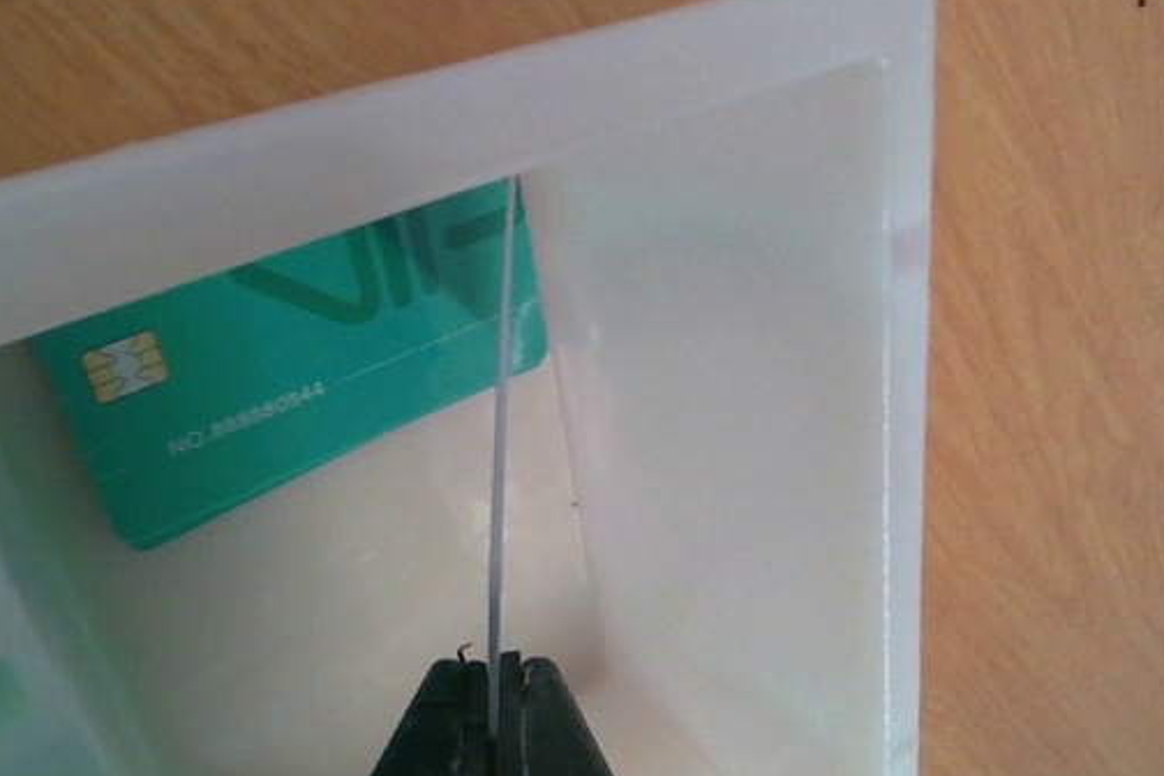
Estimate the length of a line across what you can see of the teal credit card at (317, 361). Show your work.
Real size ≈ 7.6 cm
Edge pixels: (79, 446), (497, 299)
Apparent size = √((497 − 79)² + (446 − 299)²) = 443 px
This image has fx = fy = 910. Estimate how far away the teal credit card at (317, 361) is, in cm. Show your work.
Depth = focal length × real size / apparent size = 910 × 7.6 / 443 = 15.6 cm
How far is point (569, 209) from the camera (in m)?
0.159
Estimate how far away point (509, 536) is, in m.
0.192
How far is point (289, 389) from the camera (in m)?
0.151
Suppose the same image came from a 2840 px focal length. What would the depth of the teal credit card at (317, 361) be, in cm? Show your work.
Depth = focal length × real size / apparent size = 2840 × 7.6 / 443 = 48.7 cm
